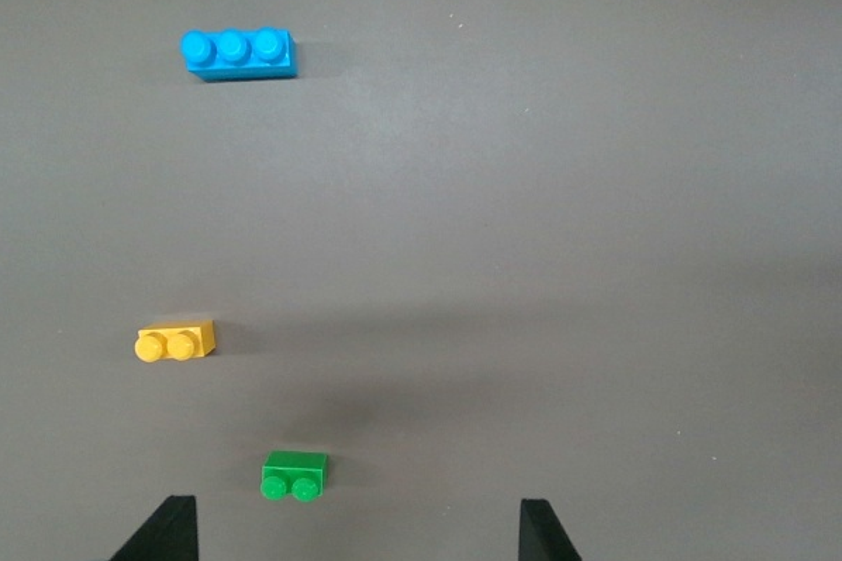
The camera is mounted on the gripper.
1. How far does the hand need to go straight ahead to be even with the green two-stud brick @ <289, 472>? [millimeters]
I'd say 385 mm.
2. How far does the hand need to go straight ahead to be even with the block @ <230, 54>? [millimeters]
I'd say 339 mm.
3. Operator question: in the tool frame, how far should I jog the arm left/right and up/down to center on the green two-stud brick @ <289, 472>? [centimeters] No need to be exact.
Move the gripper 10 cm left and 15 cm down.
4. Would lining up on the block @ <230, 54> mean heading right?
no
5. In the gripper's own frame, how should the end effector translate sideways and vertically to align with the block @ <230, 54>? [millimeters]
To line the gripper up with the block @ <230, 54> in its own frame, it should move 137 mm left and 254 mm up.
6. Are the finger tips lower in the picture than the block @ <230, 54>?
Yes.
